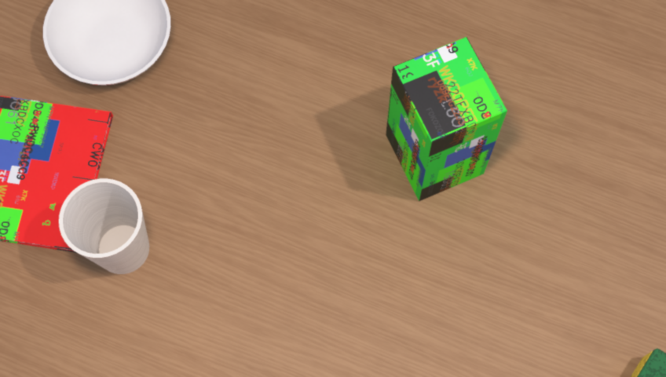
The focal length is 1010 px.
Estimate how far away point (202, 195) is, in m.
0.89
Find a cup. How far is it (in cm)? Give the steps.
Location: (105, 225)
Endpoints: (67, 198), (149, 246)
Apparent span = sqrt((149 - 67)^2 + (246 - 198)^2) = 95 px
Real span ≈ 8.1 cm
Depth = focal length * real span / apparent span = 1010 * 8.1 / 95 = 86.1 cm
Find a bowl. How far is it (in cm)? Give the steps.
Location: (106, 38)
Endpoints: (44, 42), (166, 42)
Apparent span = 166 - 44 = 122 px
Real span ≈ 10.9 cm
Depth = focal length * real span / apparent span = 1010 * 10.9 / 122 = 90.2 cm
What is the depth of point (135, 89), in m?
0.93
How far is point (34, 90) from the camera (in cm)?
92.9
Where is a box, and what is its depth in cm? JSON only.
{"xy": [443, 118], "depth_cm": 76.5}
